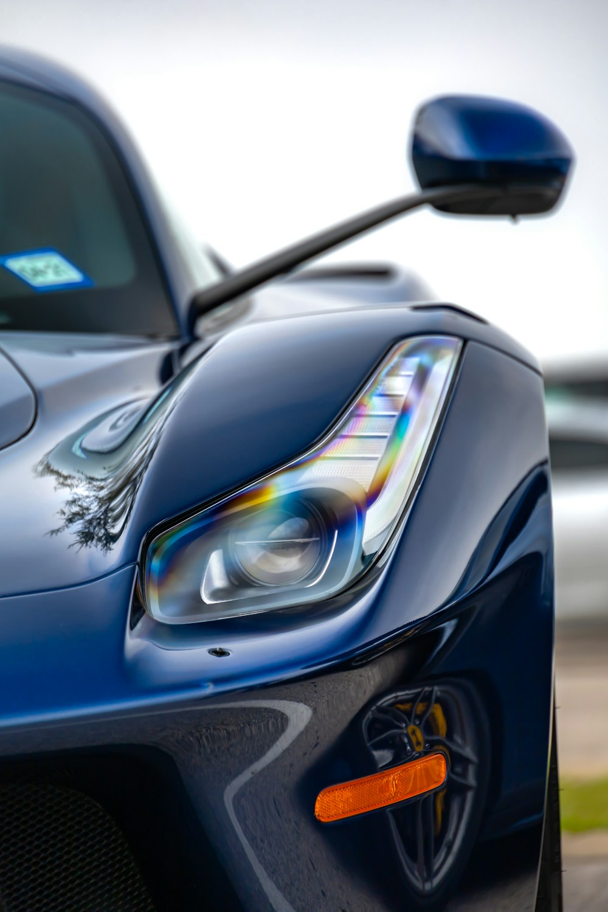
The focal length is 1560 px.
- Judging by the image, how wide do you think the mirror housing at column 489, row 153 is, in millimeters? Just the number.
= 235
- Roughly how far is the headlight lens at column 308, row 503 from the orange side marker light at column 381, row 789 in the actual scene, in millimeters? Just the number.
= 301
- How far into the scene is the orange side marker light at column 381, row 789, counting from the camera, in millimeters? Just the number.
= 1423
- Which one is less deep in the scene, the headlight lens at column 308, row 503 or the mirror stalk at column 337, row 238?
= headlight lens
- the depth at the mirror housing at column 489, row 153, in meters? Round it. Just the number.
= 2.28
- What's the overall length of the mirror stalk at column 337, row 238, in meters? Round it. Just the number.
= 0.55
